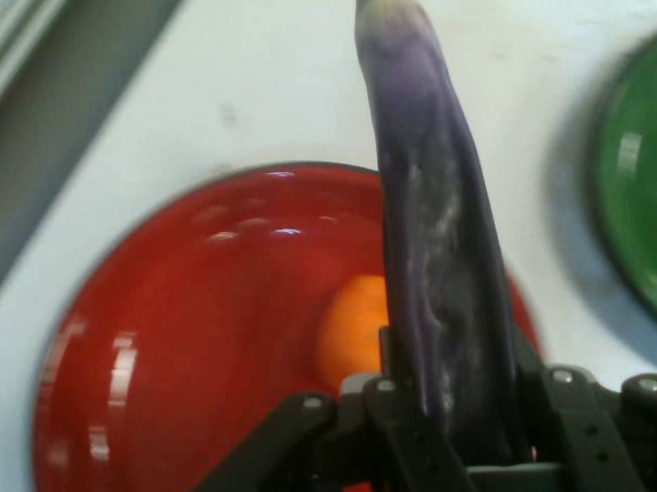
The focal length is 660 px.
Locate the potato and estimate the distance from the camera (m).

Not in frame

Does the gap between the lens and the spot at pixel (145, 165) exceed 0.2 m? Answer yes or no.

Yes

Report the depth value at the red plate at pixel (187, 340). (in m)

0.348

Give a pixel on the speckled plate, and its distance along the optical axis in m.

Speckled plate not visible

